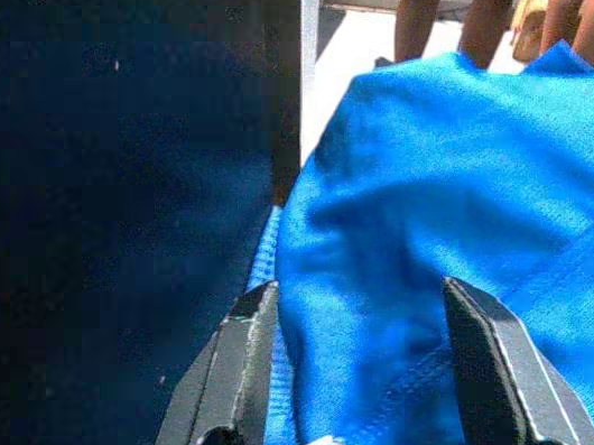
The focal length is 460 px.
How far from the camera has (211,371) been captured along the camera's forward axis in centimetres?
7.8

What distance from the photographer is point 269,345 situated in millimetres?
96

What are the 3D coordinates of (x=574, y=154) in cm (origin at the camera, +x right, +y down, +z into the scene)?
(7.4, -1.8, 12.1)

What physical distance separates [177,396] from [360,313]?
3.09 inches

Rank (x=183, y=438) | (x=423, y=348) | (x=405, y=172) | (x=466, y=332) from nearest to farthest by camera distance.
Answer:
(x=183, y=438) → (x=466, y=332) → (x=423, y=348) → (x=405, y=172)

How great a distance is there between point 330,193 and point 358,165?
0.02 meters

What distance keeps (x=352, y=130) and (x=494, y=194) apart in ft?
0.24

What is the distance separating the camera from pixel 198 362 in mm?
81

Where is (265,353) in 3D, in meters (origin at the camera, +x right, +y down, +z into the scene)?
(-0.007, 0.027, 0.092)

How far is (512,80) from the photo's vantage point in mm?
147

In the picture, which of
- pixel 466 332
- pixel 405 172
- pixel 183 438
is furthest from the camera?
pixel 405 172

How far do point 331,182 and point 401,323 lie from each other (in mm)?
73

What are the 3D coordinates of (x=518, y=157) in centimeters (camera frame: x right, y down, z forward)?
(6.2, -1.8, 12.9)

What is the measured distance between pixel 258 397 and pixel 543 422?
4.7cm

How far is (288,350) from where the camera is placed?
15.6 cm

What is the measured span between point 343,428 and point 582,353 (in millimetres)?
61

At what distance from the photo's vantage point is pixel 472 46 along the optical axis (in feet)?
3.72

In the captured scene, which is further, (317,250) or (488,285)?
(317,250)

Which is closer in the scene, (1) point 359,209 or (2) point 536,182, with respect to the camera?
(2) point 536,182

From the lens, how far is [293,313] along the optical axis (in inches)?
6.23

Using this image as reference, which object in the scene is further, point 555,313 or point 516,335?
point 555,313

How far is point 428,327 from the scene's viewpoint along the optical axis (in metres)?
0.12

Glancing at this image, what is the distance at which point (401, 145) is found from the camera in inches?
6.24
